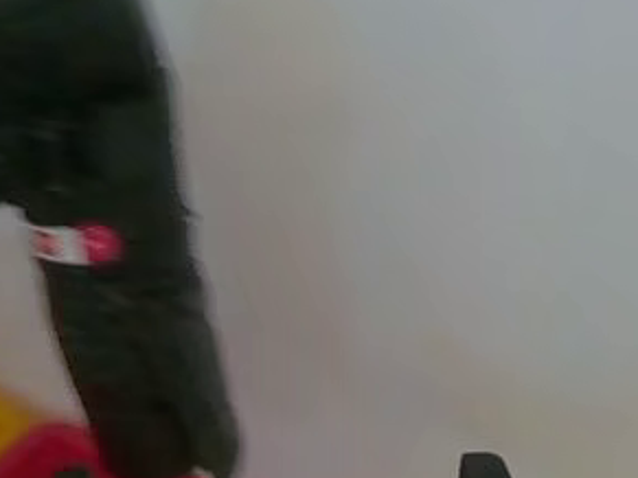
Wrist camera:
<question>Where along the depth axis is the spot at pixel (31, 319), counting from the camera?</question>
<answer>43.5 cm</answer>
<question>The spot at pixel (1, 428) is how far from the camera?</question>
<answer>42.9 cm</answer>
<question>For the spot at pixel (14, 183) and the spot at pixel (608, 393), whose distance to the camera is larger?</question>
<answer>the spot at pixel (608, 393)</answer>
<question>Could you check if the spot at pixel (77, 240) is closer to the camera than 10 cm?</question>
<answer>no</answer>
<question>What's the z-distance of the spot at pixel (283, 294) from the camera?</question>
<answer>36.1 cm</answer>
